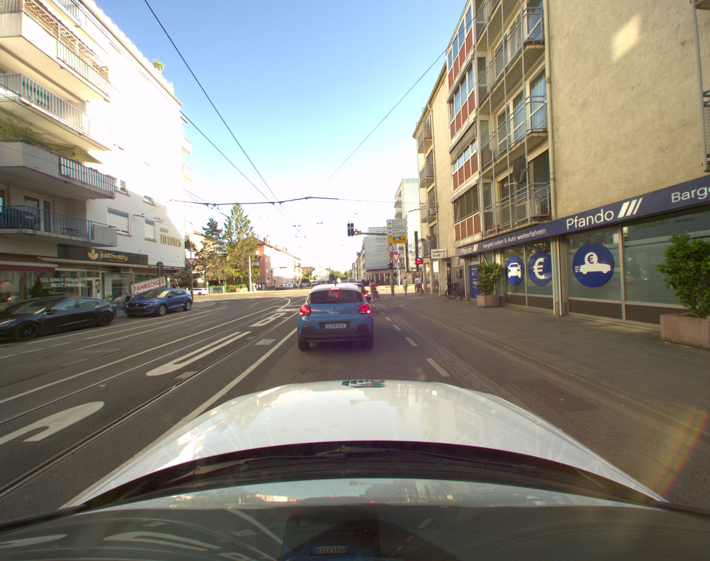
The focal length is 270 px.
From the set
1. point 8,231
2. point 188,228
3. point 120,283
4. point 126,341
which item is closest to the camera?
point 126,341

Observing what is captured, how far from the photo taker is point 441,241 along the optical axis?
18.4 m

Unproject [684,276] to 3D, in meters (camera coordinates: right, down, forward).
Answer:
(5.54, -0.03, 4.53)

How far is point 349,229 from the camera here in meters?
23.1

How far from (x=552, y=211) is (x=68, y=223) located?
2377cm

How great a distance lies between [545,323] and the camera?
23.5ft

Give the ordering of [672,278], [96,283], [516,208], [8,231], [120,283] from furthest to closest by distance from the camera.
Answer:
[120,283], [96,283], [8,231], [516,208], [672,278]

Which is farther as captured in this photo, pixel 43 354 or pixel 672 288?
pixel 43 354

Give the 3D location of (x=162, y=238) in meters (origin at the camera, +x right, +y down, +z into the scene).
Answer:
(-15.94, -3.22, 21.44)

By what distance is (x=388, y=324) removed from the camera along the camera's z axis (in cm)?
919

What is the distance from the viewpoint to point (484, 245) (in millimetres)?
11733

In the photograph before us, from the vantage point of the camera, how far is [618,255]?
646 centimetres

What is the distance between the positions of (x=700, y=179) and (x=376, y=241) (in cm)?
7018

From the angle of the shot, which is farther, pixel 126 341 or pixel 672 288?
pixel 126 341

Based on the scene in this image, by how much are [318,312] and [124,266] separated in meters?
19.2

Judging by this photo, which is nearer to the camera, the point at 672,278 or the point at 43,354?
the point at 672,278

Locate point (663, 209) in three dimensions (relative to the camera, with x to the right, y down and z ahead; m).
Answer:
(5.82, -1.30, 5.09)

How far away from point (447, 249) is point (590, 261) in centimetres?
1021

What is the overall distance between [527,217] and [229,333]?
10.3 meters

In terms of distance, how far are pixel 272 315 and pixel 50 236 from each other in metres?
10.6

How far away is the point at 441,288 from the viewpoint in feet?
62.0

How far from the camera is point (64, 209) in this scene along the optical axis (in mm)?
15124

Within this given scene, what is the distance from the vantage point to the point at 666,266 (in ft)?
14.9
